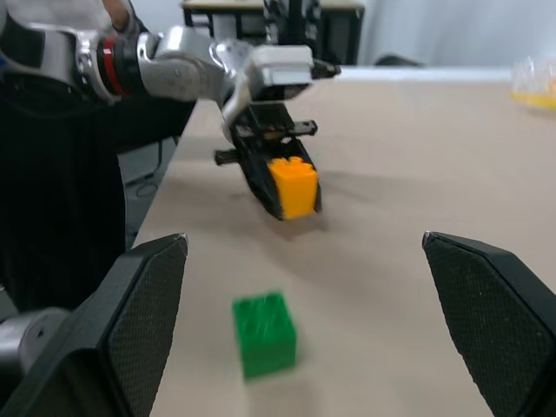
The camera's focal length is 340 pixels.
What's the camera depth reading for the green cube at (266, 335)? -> 17.4 centimetres.
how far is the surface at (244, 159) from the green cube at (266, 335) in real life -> 16.7 centimetres.
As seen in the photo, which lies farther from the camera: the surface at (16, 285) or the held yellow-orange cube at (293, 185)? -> The surface at (16, 285).
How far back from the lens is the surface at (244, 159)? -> 30.0 centimetres.
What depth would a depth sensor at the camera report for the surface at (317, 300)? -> 23.2 centimetres.
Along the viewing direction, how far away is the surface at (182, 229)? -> 29.7 centimetres.
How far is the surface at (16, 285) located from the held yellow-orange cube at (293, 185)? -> 83.7 centimetres.
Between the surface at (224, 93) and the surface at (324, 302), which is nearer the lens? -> The surface at (324, 302).
